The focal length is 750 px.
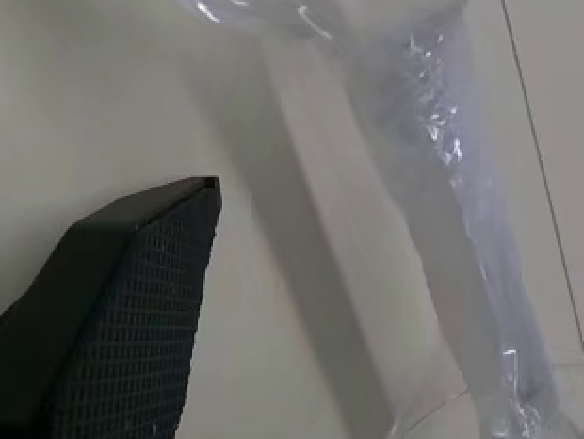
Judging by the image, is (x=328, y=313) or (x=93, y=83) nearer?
(x=93, y=83)

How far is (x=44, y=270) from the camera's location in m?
0.075

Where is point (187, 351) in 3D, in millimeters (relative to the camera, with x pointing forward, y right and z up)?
(93, -12, -16)

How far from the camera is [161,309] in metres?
0.084

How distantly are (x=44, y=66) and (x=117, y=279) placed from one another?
43mm

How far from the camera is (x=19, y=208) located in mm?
99

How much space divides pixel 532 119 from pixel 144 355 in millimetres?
204

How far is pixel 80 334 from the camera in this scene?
6.7 cm

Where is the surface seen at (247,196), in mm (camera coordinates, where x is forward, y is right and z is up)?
(132, -7, 4)

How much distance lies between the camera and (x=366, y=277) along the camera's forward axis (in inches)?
6.46

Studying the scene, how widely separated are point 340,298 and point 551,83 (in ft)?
0.528

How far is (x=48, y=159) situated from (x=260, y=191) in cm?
4.3

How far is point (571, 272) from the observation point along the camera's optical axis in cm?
27.4

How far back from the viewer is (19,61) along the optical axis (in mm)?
100

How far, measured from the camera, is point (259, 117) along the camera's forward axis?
0.133 metres

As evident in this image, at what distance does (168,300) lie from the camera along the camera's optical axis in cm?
8.6

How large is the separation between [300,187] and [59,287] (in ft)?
0.254

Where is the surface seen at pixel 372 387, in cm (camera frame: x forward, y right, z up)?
(16.4, 1.8, -3.6)

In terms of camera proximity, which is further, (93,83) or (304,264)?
(304,264)
